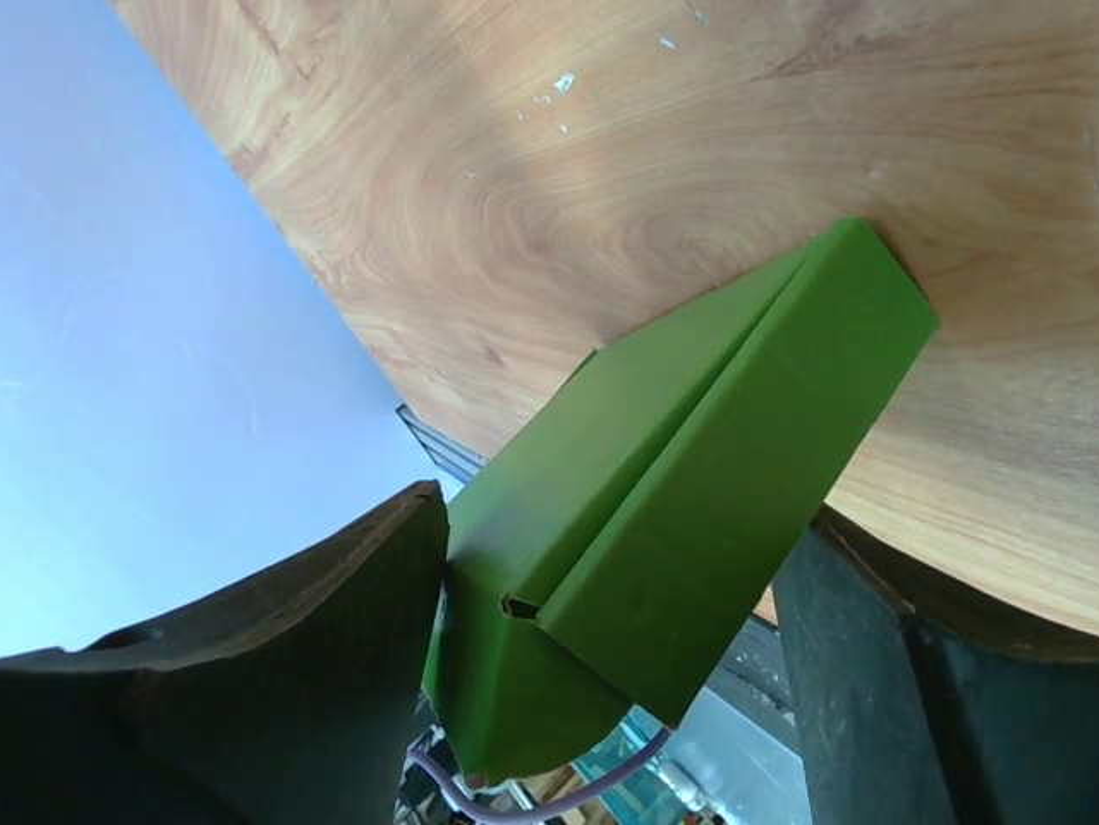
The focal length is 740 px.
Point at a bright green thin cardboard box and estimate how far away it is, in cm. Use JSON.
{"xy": [631, 519], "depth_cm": 10.4}
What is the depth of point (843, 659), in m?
0.10
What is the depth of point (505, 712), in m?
0.10
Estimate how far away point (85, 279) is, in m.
0.58
